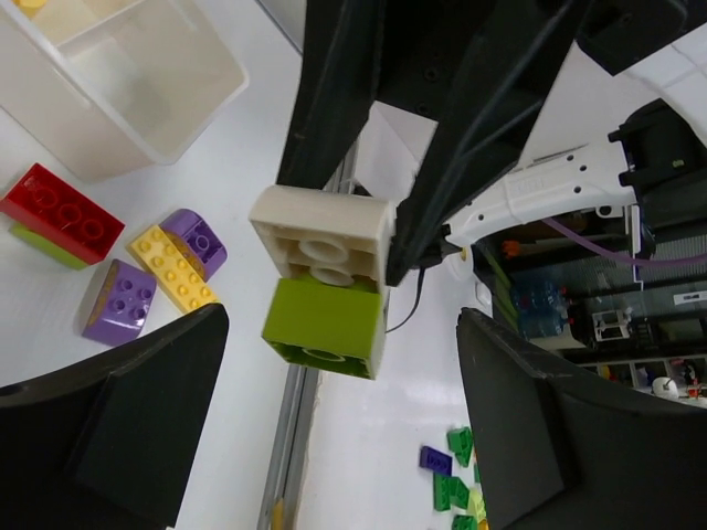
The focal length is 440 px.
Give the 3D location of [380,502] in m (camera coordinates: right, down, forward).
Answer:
(0.034, 0.296, 0.545)

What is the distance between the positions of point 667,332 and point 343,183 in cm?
497.7

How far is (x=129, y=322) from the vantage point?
1.031 ft

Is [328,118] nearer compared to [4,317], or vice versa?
[328,118]

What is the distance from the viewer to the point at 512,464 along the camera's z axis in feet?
0.310

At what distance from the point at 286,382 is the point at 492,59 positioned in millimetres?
404

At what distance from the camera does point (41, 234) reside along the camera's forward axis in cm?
27.4

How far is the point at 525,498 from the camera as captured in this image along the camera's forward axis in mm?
88

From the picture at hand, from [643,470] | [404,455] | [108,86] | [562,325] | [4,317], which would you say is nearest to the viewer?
[643,470]

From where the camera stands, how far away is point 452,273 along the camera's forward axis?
0.909m

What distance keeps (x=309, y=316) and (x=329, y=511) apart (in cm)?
42.3

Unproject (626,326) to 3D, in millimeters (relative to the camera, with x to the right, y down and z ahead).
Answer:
(2758, 578, 4338)

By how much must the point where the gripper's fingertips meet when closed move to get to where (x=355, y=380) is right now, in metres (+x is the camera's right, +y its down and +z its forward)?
(0.008, 0.125, 0.402)

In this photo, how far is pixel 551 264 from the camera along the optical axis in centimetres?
408.3

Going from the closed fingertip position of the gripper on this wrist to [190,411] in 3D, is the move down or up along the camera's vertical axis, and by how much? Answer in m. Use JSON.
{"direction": "down", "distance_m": 0.023}

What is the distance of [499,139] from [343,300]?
0.086m

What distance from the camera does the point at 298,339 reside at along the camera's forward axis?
0.122 metres

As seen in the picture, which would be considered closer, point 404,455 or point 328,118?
point 328,118

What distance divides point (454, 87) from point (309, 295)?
0.227 feet

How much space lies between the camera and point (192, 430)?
0.123 metres

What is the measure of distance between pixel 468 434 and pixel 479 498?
112 millimetres

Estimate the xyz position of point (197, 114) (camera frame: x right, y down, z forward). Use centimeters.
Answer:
(-12.8, -12.7, 35.3)

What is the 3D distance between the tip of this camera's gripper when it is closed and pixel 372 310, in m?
0.029

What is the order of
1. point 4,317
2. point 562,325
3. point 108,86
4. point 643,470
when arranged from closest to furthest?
point 643,470 → point 4,317 → point 108,86 → point 562,325

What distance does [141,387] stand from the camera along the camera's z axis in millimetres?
94

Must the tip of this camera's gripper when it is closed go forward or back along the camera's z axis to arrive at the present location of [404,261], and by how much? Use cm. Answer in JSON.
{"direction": "back", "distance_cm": 2.6}

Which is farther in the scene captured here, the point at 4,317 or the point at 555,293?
the point at 555,293
